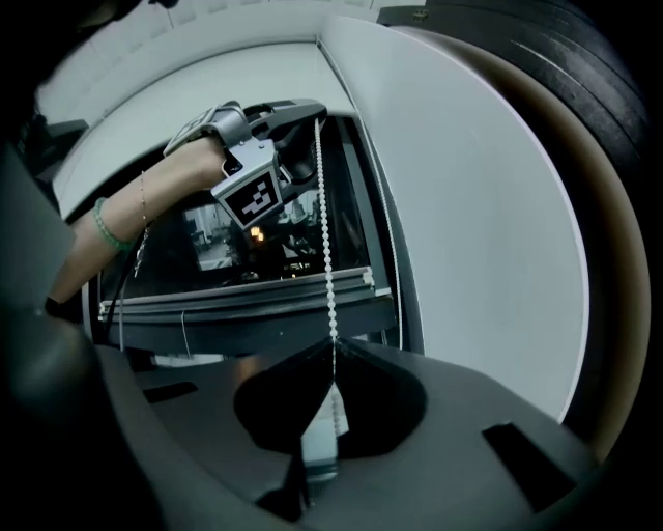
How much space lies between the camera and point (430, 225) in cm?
21.3

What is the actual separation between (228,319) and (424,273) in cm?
35.7

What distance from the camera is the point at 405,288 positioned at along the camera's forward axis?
26.4 cm

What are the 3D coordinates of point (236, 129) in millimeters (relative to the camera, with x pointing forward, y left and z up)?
(106, 90, 126)

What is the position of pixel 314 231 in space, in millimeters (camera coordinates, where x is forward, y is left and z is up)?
(301, 36, 62)

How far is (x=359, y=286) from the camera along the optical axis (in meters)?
0.28

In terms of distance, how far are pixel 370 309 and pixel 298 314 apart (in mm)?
136

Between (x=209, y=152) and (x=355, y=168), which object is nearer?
(x=209, y=152)

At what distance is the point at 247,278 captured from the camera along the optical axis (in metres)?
0.27

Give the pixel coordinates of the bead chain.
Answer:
(324,227)

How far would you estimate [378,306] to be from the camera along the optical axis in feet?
0.97

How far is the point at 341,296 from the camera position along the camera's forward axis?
0.28 m

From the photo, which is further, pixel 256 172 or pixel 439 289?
pixel 439 289

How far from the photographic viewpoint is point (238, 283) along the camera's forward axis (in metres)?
0.27

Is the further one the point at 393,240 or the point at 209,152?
the point at 393,240

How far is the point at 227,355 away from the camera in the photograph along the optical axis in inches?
9.58

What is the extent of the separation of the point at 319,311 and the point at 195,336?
10.26 inches

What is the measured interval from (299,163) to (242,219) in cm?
9.9
